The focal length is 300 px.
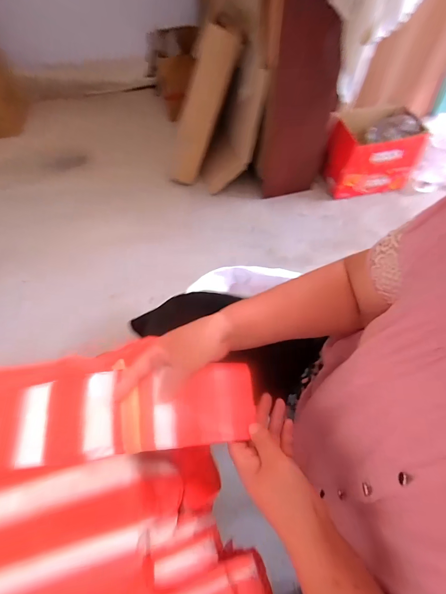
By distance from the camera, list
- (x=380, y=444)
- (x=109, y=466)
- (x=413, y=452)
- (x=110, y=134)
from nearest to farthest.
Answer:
(x=413, y=452) → (x=380, y=444) → (x=109, y=466) → (x=110, y=134)

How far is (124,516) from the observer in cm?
36.5

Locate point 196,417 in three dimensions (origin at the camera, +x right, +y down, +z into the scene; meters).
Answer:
(-0.033, 0.149, 0.378)

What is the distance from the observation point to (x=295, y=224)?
1326 mm

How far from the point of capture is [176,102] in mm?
1671

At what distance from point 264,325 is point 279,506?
210mm

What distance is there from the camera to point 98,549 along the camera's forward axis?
35.5 centimetres

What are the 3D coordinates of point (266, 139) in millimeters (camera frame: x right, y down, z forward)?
(180, -652, 1255)

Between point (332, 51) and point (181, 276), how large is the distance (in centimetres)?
96.1

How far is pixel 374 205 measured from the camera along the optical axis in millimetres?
1338

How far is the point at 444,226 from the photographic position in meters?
0.268

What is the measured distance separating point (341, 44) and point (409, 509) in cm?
130.0

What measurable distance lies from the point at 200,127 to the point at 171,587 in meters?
1.598

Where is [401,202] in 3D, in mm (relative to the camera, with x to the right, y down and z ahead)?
(797, -423, 1357)

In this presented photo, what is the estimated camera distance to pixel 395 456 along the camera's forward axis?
0.880 ft

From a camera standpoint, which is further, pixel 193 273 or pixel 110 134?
pixel 110 134

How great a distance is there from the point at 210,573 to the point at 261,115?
4.262ft

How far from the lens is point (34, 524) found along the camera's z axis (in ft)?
1.177

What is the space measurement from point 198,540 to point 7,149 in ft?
6.475

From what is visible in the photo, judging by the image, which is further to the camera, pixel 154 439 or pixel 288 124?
pixel 288 124

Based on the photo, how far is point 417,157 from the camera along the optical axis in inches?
50.49

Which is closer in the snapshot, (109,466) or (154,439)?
(154,439)

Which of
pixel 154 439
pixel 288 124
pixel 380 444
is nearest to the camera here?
pixel 380 444
